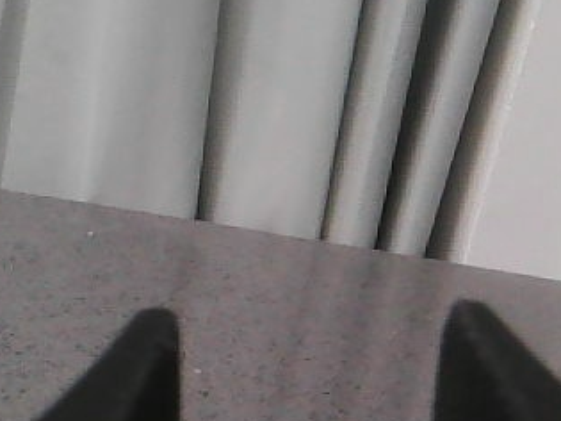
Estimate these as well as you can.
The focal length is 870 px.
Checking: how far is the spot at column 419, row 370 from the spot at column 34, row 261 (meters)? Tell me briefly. About 0.270 m.
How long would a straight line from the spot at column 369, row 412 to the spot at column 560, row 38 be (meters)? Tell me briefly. 0.379 m or so.
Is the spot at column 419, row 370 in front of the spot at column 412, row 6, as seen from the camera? yes
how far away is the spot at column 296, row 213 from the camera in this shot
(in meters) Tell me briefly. About 0.758 m.
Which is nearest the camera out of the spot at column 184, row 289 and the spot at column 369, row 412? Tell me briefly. The spot at column 369, row 412, I think.
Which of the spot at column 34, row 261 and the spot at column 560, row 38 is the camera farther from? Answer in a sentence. The spot at column 560, row 38, it's more distant.
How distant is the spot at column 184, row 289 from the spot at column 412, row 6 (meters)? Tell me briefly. Around 0.294 m.
